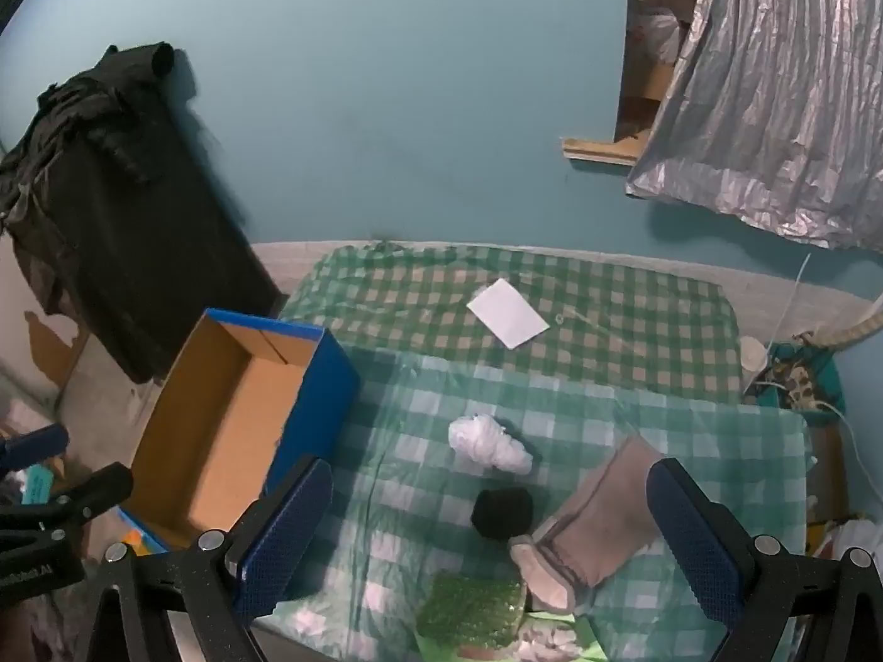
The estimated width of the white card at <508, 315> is 11.7 centimeters.
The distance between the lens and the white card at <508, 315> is 93.4 centimeters.
